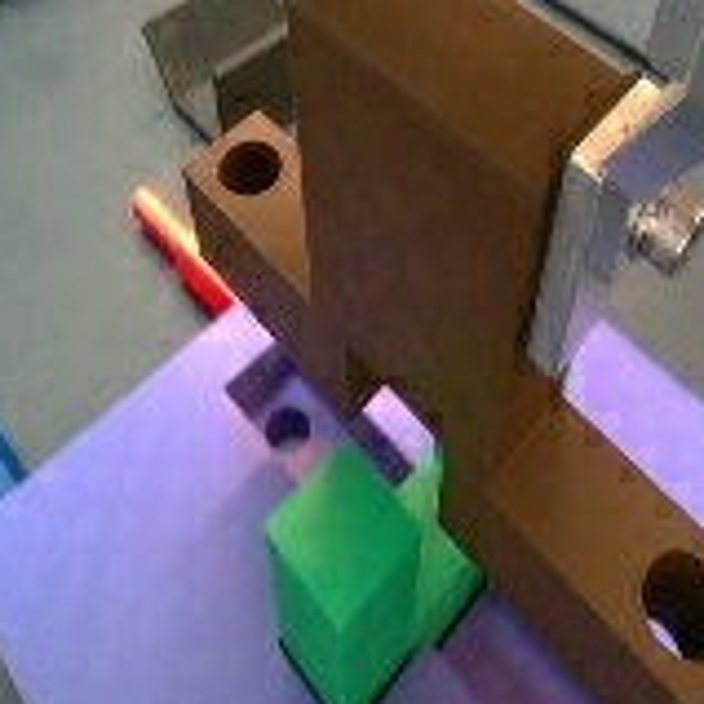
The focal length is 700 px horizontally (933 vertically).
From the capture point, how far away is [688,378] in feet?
1.11

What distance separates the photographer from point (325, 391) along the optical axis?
0.21 m

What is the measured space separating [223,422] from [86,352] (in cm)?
12.4

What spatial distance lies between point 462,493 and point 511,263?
0.07m

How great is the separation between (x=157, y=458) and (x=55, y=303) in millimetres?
150

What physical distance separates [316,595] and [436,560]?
0.06 metres

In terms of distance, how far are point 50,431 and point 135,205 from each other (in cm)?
10.7

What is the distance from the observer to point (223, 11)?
462mm

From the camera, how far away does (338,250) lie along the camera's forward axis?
0.552ft

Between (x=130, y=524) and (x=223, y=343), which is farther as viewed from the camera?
(x=223, y=343)

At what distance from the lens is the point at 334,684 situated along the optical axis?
7.50 inches

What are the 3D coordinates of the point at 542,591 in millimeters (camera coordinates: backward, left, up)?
(-165, -46, -43)

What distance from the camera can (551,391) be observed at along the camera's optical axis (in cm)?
17.3

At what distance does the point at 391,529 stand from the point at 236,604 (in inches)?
2.86

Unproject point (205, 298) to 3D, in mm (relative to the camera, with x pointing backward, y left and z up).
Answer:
(-357, 74, 20)

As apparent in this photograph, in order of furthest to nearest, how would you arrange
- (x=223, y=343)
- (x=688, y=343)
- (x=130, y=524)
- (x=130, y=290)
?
(x=130, y=290) → (x=688, y=343) → (x=223, y=343) → (x=130, y=524)

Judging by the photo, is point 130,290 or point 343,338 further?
point 130,290

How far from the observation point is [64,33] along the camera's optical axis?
19.74 inches

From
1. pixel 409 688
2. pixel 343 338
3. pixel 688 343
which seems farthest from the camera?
pixel 688 343

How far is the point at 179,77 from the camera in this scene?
1.471 ft

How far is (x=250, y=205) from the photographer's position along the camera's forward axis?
21.8 cm

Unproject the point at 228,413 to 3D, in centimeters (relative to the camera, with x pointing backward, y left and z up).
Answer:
(-26.7, 4.7, -1.8)

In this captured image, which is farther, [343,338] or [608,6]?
[608,6]
